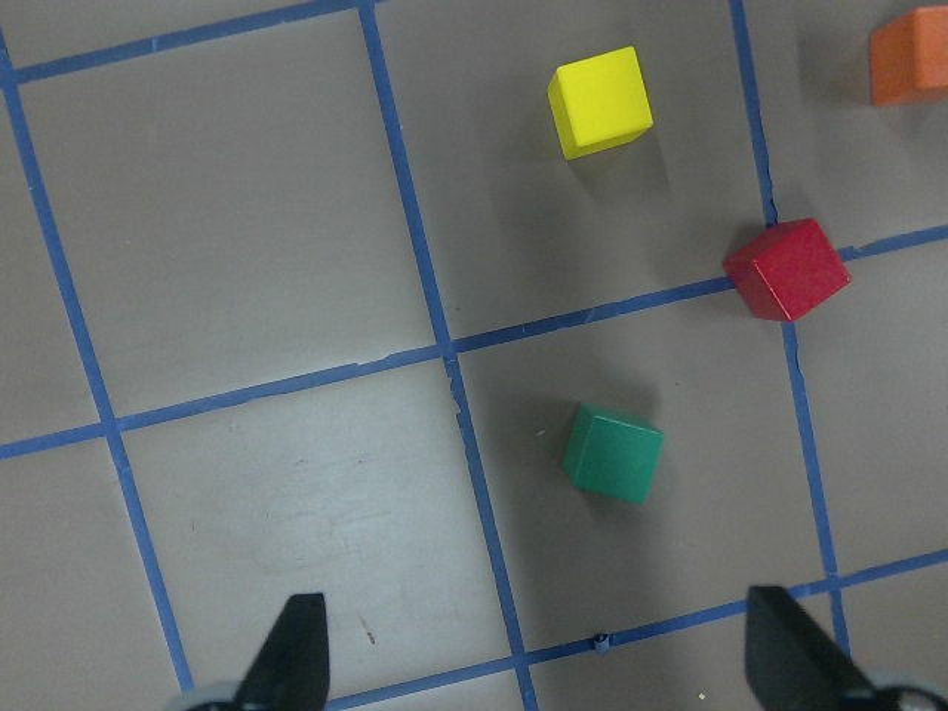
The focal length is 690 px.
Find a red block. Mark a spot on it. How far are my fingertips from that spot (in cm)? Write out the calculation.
Where the fingertips would meet: pixel (531, 604), depth ≈ 16.0 cm
Red block: pixel (788, 270), depth ≈ 43.5 cm
Ahead = object depth - fingertip depth = 43.5 - 16.0 = 27.5 cm
Right of the fingertips ≈ 18.4 cm
Down from the fingertips ≈ -11.3 cm
Total distance = √(ahead² + right² + down²) = √(27.5² + 18.4² + (-11.3)²) = 35.0 cm
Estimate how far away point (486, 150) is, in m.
0.466
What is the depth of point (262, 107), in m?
0.457
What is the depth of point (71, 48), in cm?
44.7
